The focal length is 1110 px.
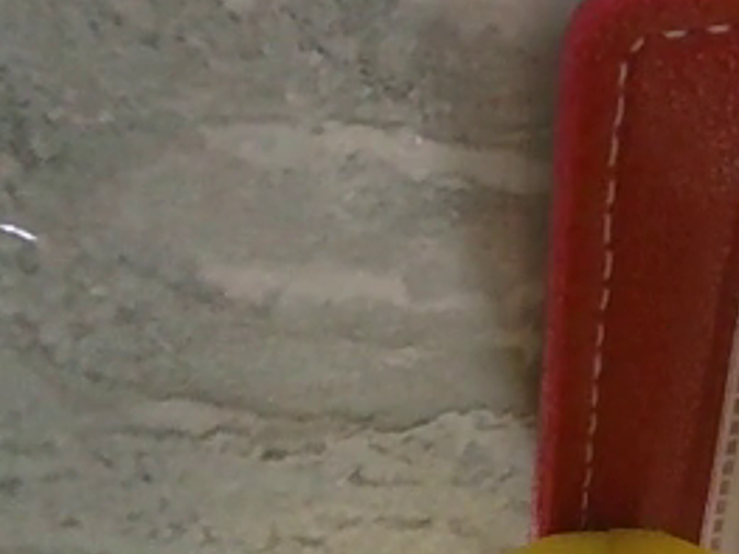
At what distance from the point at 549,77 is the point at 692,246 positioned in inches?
0.67

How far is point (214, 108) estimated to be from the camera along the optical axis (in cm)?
6.7

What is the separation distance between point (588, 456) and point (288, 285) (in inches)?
1.08

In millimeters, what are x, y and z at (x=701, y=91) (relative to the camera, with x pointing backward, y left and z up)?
(-70, -22, 12)

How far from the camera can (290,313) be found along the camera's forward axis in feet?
0.25

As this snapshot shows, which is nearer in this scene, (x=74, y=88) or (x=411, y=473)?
(x=74, y=88)

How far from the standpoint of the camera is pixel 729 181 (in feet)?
0.24

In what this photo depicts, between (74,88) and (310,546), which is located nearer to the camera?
(74,88)

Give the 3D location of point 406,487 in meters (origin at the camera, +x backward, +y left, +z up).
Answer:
(-0.087, -0.003, -0.016)

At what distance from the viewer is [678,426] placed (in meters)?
0.08

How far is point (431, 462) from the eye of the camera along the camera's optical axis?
0.09 meters

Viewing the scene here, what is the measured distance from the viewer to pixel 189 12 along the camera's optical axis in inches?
2.50

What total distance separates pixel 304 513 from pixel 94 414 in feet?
0.06

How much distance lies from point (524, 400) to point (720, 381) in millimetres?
15

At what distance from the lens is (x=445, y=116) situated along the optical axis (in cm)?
7.0

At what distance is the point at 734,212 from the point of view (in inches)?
2.96

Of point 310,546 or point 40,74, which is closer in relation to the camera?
point 40,74

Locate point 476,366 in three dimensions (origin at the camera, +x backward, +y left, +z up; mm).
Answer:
(-82, -8, -7)

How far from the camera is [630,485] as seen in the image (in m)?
0.09
